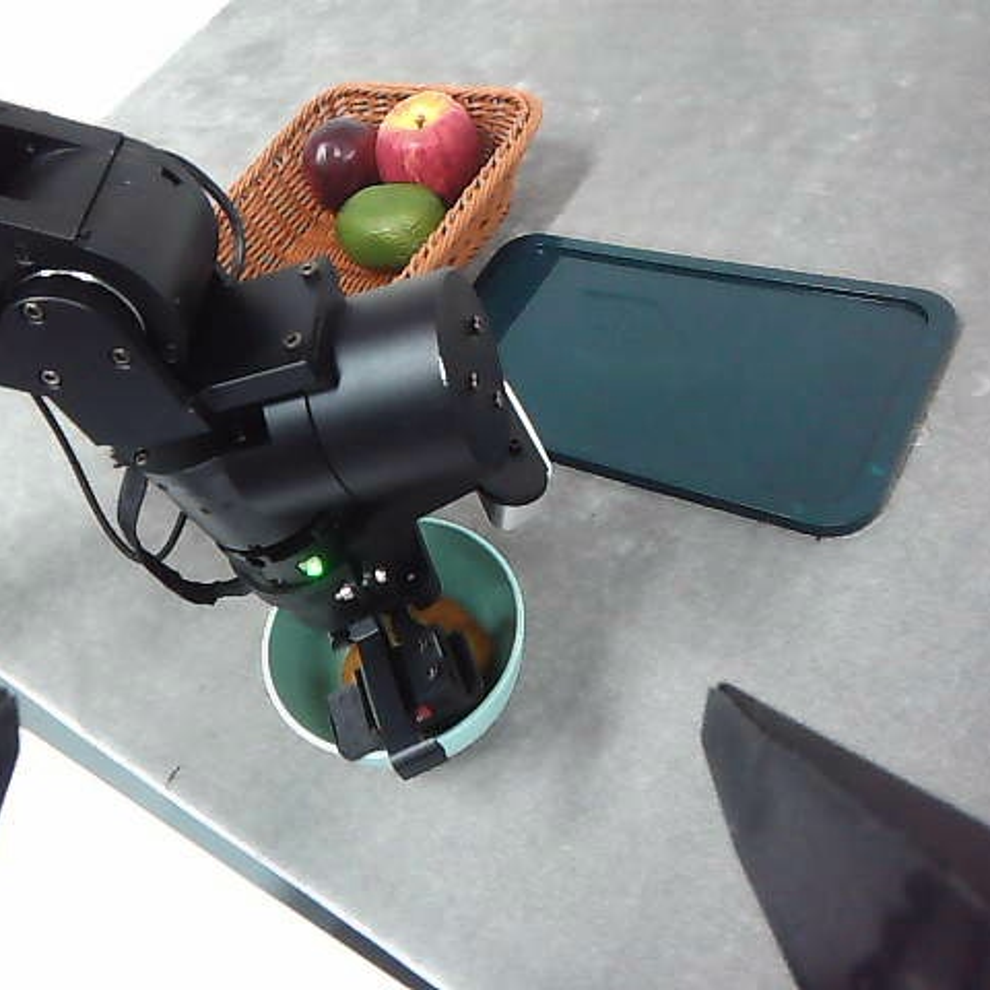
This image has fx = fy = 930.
What's the approach-axis offset to the dark teal plate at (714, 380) from the fingertips? No need to be exact.
38 centimetres
whats the distance gripper tips -> the bowl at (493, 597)
No need to be exact.
31 centimetres
